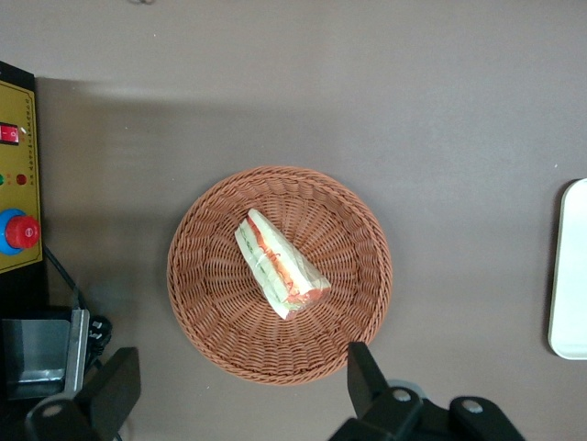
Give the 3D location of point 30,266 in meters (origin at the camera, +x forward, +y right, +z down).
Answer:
(0.491, -0.369, 0.058)

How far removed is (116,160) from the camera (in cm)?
50.1

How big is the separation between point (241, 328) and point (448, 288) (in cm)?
30.7

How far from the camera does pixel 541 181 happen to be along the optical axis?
0.500 metres

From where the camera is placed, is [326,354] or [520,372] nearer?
[326,354]

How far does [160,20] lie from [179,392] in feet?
1.764

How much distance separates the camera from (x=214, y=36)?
0.481 m

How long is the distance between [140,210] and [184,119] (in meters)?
0.144

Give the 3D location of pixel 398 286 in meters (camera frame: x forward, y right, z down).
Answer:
(0.520, 0.150, 0.089)

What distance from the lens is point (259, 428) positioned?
1.801 ft

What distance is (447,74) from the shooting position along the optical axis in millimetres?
483

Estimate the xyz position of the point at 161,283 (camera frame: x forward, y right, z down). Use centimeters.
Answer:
(52.2, -19.7, 8.5)

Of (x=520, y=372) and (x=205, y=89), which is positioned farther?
(x=520, y=372)

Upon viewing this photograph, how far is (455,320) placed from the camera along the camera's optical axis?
0.525 metres

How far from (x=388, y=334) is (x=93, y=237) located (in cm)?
45.7

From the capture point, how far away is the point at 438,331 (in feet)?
1.731

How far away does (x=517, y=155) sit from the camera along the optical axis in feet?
1.627

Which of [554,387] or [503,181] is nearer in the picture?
[503,181]

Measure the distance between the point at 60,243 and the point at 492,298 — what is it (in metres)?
0.639

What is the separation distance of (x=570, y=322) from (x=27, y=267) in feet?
2.548

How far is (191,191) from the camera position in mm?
506
